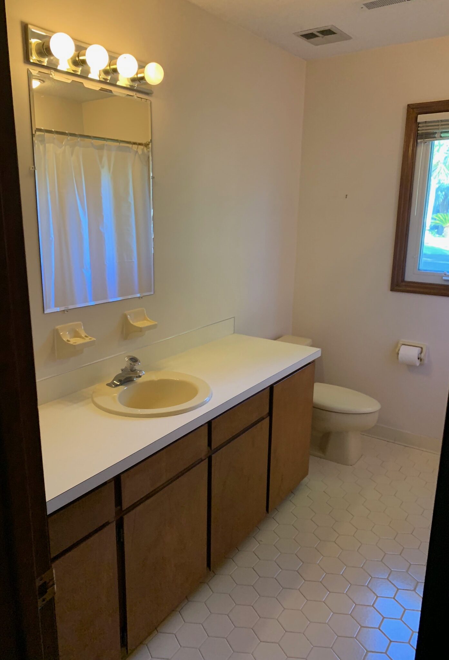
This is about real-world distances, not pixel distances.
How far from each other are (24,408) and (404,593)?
1.97m

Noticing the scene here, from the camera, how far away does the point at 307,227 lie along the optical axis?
340 cm

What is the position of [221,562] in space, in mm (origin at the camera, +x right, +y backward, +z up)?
(-14, -2111, -982)

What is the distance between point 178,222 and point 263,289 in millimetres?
961

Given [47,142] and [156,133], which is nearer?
[47,142]

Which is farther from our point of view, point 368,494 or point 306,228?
point 306,228

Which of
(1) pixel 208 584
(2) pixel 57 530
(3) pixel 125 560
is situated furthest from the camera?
(1) pixel 208 584

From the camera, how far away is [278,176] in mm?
3111

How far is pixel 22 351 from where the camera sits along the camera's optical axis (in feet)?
2.21

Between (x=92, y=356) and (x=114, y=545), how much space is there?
0.78 meters

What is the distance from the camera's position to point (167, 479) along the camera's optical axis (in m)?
1.69

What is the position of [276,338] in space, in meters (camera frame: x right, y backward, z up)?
(0.36, -3.43, -0.06)

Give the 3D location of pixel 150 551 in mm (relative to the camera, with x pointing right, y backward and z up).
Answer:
(-246, -1667, -740)

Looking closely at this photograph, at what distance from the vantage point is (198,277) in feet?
8.43

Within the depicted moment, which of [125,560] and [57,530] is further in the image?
[125,560]

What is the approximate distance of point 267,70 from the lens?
9.21 ft

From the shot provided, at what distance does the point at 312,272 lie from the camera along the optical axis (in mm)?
3445

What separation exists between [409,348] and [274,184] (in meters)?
1.32

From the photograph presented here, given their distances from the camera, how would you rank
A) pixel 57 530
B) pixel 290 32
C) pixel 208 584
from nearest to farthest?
pixel 57 530 → pixel 208 584 → pixel 290 32

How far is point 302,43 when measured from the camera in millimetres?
2828

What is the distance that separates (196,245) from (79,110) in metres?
0.88

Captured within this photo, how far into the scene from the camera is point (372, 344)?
3.30 m

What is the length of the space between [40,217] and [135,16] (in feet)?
3.02
